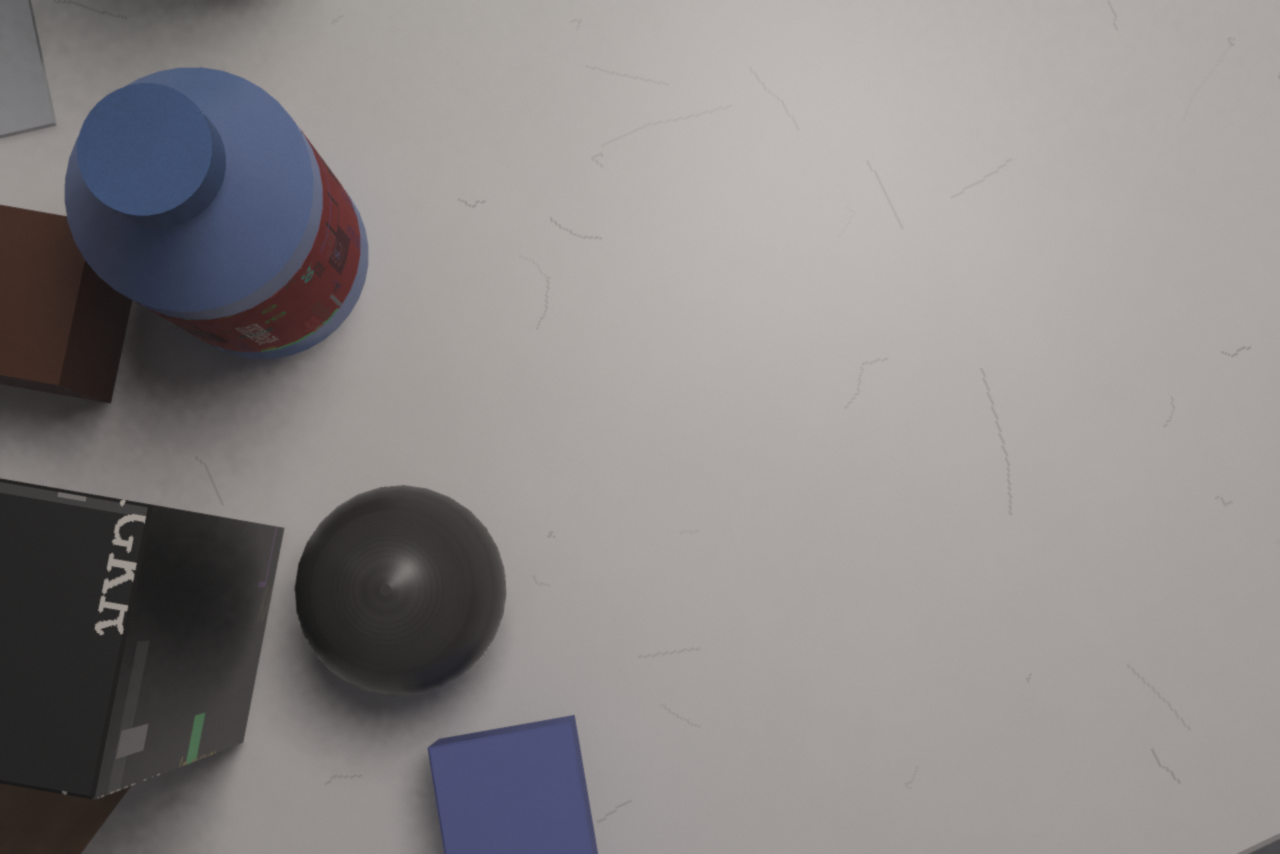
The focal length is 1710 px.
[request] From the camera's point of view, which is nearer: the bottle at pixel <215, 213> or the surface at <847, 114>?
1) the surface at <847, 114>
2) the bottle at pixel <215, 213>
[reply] 2) the bottle at pixel <215, 213>
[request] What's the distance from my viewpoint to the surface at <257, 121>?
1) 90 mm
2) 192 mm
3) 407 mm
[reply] 3) 407 mm
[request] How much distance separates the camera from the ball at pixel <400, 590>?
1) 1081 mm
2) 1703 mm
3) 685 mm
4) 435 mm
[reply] 4) 435 mm
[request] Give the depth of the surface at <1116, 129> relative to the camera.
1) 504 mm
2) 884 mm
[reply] 1) 504 mm
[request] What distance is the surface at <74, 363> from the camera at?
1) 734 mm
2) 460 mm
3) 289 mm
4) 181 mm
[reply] 2) 460 mm
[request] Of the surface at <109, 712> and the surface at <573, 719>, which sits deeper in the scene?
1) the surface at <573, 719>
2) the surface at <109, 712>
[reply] 1) the surface at <573, 719>
